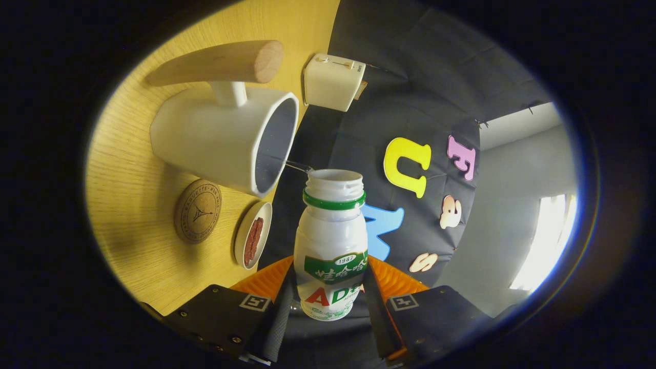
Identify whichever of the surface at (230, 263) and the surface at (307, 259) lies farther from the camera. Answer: I think the surface at (230, 263).
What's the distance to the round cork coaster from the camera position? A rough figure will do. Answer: I'd estimate 0.14 m.
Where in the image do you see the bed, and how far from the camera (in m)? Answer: I don't see any bed in this image.
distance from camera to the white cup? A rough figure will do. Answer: That's 0.06 m.
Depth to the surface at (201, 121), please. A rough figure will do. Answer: It's about 0.06 m away.
